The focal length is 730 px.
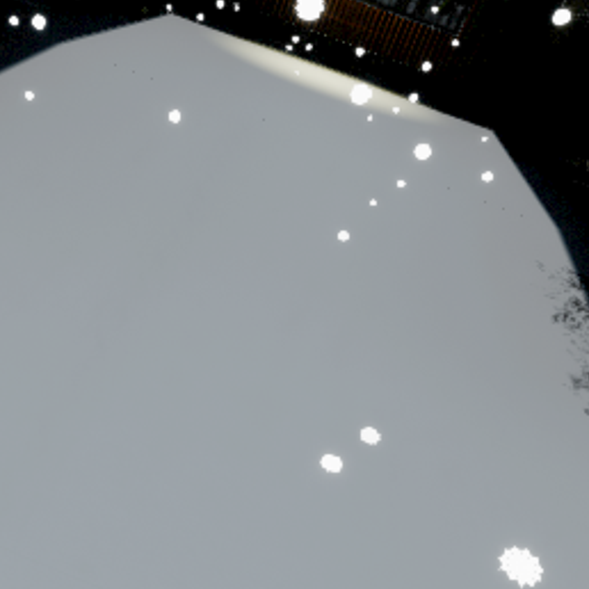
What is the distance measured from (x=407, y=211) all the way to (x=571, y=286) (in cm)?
258

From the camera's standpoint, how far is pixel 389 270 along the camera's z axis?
976cm

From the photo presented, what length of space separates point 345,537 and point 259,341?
2.39 m

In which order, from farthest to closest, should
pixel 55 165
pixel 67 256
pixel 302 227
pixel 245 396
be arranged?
pixel 302 227 → pixel 55 165 → pixel 67 256 → pixel 245 396

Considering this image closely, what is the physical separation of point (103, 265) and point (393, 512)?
375cm

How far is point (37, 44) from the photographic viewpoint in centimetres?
1252

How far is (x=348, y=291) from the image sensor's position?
8895mm

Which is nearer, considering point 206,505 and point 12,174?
point 206,505

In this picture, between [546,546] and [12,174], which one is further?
[12,174]

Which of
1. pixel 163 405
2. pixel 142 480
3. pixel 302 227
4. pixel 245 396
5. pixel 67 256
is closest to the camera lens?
pixel 142 480

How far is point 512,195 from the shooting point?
14690 mm

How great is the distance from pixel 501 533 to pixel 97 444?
3411 millimetres

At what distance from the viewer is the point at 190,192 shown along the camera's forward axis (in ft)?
31.7

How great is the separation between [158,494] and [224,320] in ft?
8.41

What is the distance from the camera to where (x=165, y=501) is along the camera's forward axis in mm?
5106

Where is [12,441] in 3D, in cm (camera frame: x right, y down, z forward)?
(-206, 108, 501)

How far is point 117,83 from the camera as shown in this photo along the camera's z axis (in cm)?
1223

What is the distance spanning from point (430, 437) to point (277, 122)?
7872 mm

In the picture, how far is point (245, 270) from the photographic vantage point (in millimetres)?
8424

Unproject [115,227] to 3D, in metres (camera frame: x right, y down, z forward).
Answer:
(-2.06, -0.76, 8.19)

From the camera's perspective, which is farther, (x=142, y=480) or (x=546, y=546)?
(x=546, y=546)

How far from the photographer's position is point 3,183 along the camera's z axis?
8116mm

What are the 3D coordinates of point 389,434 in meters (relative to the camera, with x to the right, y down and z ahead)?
(0.83, 1.30, 6.81)
